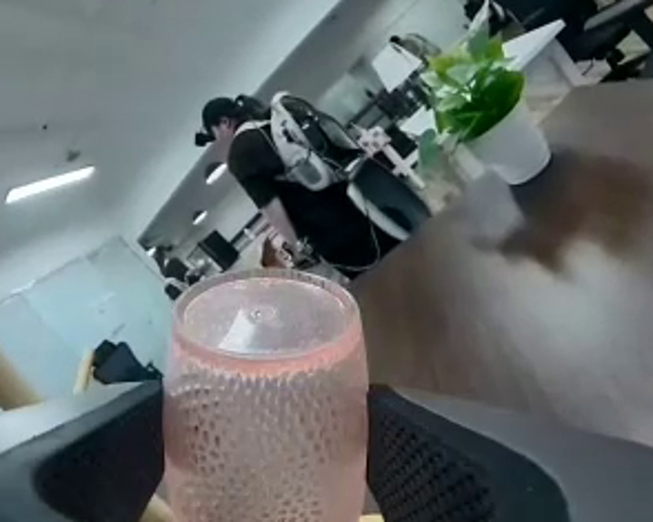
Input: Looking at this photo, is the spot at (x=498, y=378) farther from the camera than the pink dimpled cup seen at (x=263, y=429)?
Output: yes
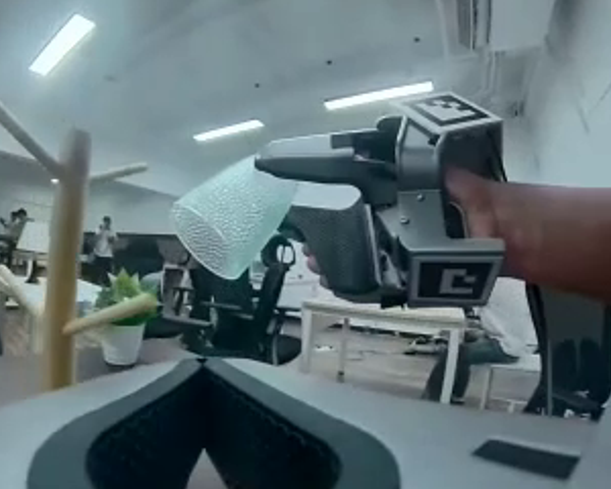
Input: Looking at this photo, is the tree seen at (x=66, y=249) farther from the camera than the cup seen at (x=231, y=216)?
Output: no
